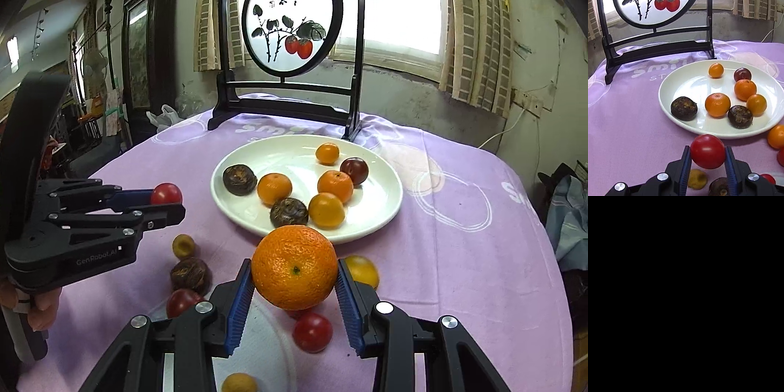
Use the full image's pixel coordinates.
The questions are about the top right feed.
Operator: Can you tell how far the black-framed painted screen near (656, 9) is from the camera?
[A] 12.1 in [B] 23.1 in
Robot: [A]
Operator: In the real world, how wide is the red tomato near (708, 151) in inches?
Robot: 1.1 in
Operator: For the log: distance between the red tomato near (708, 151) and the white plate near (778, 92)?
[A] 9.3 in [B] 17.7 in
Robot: [A]
